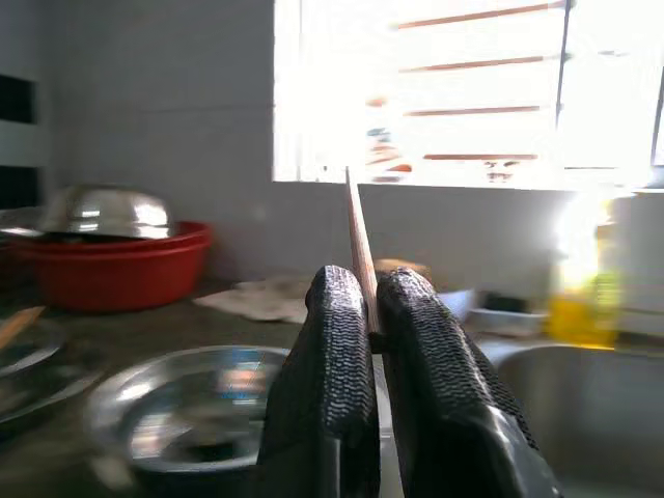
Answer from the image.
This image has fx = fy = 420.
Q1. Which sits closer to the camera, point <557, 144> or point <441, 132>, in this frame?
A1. point <557, 144>

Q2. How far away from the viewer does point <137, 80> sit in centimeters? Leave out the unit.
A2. 83.8

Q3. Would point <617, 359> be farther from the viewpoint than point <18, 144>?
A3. no

